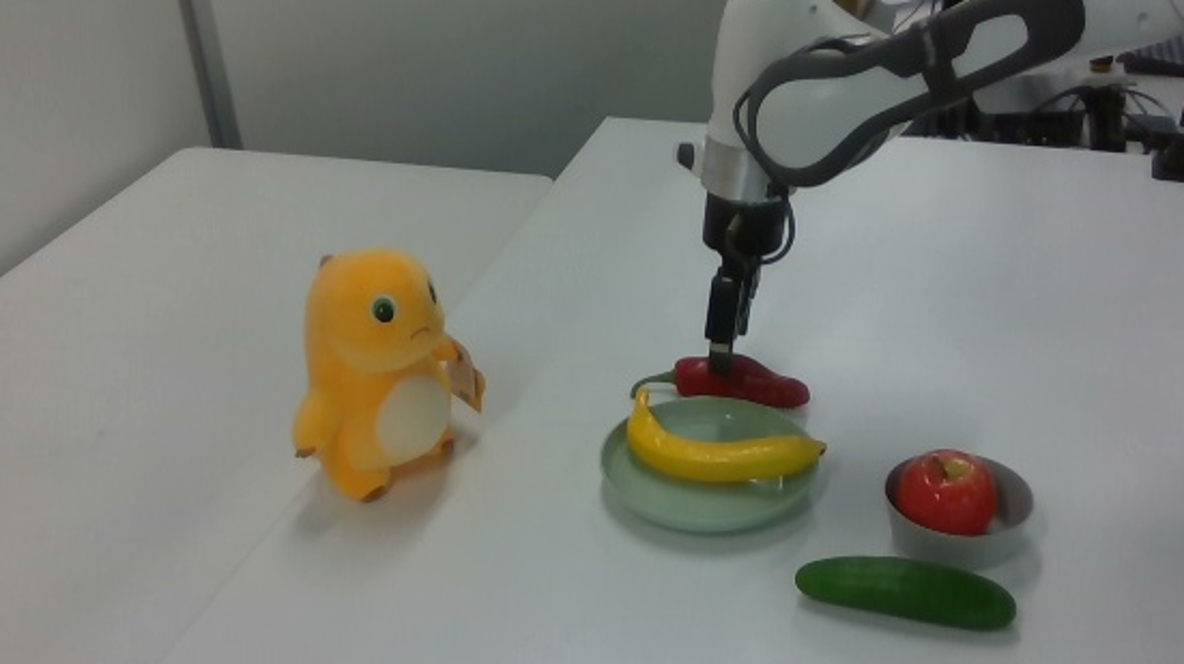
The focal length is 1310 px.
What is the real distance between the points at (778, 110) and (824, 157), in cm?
5.0
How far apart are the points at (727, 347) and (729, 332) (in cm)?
2.9
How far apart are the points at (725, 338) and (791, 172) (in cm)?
19.9
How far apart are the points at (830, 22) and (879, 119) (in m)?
0.14
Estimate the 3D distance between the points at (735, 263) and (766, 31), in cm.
20.7
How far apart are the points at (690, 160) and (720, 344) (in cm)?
17.3
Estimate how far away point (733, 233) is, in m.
1.18
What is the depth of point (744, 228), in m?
1.18
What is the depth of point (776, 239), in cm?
119.7
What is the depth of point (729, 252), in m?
1.20
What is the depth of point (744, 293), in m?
1.22
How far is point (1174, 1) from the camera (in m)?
0.90
